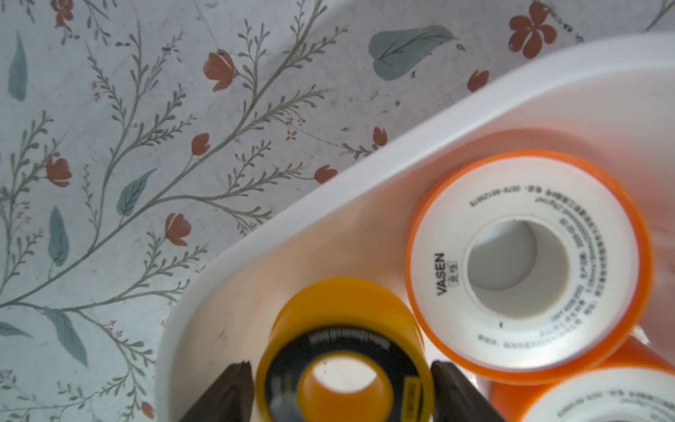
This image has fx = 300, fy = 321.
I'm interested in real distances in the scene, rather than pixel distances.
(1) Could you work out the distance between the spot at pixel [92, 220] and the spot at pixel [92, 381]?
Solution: 0.087 m
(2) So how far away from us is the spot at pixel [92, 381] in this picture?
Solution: 0.170 m
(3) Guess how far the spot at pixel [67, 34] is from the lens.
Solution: 0.144 m
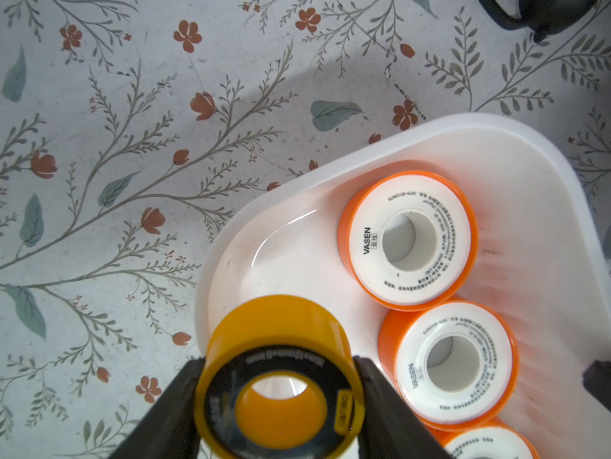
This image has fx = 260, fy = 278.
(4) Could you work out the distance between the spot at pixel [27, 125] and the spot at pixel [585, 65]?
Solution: 0.339 m
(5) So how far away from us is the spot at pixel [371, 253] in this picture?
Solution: 0.143 m
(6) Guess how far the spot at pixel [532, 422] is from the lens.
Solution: 0.164 m
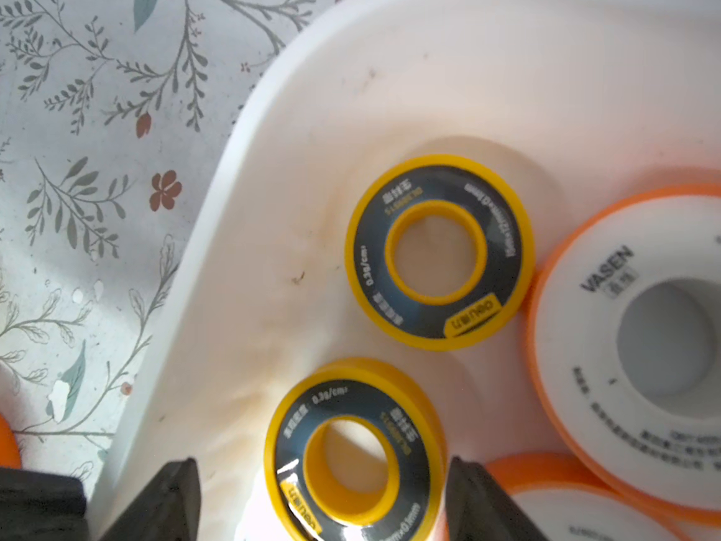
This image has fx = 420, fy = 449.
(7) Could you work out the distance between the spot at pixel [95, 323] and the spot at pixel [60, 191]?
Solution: 0.062 m
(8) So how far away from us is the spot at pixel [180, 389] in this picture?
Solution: 0.100 m
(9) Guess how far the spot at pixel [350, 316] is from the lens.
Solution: 0.146 m
